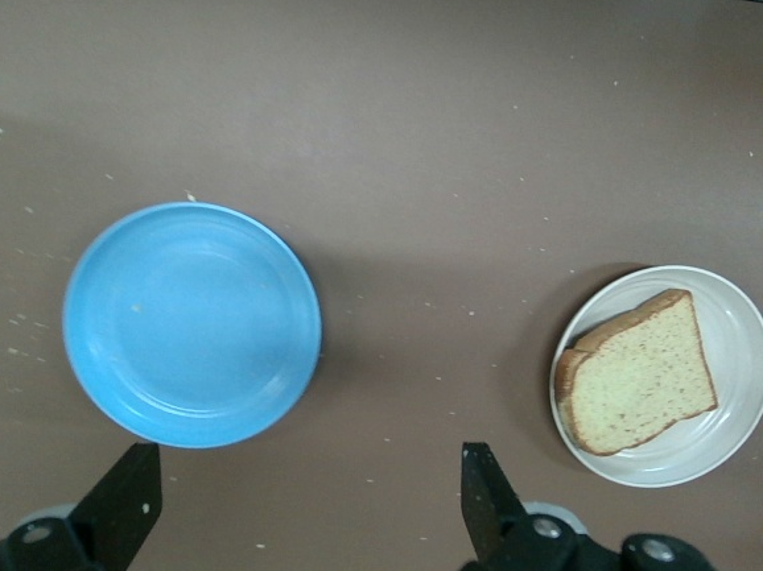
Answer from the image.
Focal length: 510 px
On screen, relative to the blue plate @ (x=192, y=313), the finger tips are lower.
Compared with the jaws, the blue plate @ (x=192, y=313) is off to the left.
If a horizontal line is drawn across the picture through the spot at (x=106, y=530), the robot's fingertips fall above it.
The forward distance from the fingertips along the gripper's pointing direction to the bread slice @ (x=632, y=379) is 10.1 inches.
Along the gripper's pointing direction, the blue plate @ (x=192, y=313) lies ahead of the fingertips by 9.9 inches.
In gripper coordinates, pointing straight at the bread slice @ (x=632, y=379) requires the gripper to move down.
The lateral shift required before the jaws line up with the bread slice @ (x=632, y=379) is 9.8 inches to the right.
